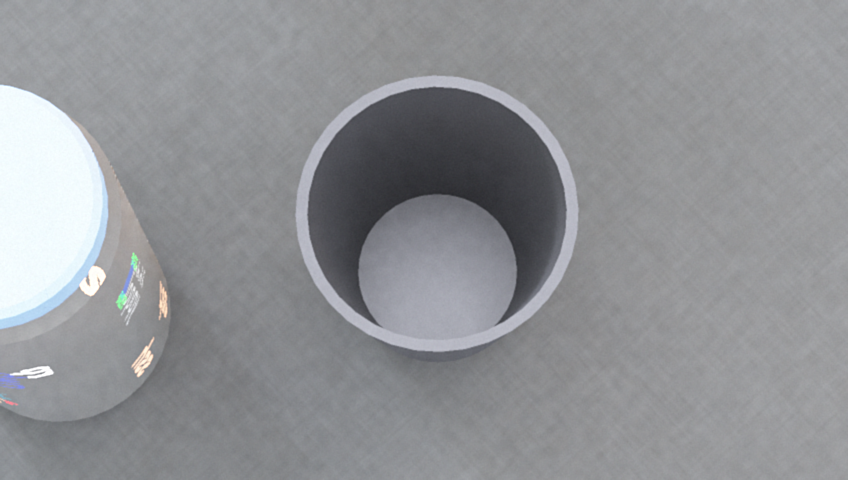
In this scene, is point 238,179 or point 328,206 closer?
point 328,206

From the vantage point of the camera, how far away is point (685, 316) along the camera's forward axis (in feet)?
2.669

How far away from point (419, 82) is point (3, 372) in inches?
5.16

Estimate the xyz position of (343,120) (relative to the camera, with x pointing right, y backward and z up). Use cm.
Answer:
(-2.1, -74.1, 3.1)

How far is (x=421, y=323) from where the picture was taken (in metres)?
0.810

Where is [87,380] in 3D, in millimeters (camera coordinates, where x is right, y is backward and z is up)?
(-89, -753, -37)

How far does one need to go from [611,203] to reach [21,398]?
180mm

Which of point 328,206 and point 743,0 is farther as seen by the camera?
point 743,0

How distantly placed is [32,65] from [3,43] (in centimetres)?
1.1

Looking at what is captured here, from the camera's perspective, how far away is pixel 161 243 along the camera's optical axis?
0.819 metres

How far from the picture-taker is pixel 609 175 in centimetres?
82.2

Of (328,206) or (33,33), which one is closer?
(328,206)

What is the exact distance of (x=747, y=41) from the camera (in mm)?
830

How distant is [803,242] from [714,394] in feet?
0.169

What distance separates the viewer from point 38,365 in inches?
28.09

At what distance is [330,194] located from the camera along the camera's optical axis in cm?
76.1

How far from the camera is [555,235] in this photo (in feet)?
2.461

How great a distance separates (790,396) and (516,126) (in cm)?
12.4

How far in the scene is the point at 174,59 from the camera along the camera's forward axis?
83.0cm

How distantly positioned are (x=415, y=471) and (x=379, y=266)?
59 mm

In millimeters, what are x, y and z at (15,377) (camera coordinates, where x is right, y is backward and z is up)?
(-104, -726, -35)
